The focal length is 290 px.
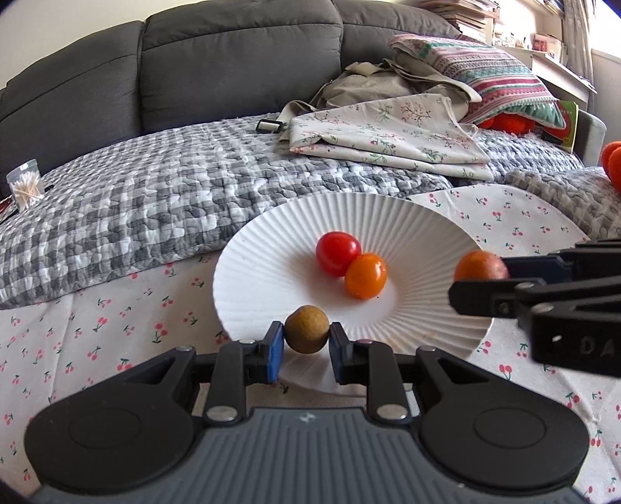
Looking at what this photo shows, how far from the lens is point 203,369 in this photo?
0.296ft

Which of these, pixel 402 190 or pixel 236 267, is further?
pixel 402 190

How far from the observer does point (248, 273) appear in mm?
229

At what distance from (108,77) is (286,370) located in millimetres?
888

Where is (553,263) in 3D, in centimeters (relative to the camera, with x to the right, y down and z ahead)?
(13.7, 0.1, 11.7)

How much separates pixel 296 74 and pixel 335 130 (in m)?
0.379

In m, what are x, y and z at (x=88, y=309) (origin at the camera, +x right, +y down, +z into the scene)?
(-0.228, 0.052, 0.237)

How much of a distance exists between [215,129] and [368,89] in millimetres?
352

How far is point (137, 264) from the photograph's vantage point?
268 mm

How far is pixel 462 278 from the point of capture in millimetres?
140

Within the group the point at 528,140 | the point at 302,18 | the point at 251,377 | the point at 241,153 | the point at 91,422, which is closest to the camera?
the point at 91,422

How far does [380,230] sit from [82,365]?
12.26 inches

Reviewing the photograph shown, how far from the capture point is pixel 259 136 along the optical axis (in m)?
0.480

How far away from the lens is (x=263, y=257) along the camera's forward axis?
0.248 m

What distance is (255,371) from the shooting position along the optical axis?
10.0 cm

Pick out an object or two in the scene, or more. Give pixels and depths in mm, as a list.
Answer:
- white ribbed plate (272,240): 262 mm
- cherry-print cloth (117,322): 225 mm
- small brown round fruit (307,328): 142 mm
- red cherry tomato (337,253): 237 mm
- grey checked quilt (163,194): 295 mm
- striped cushion (493,74): 438 mm

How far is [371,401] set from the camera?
0.066 m

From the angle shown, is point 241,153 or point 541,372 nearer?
point 541,372
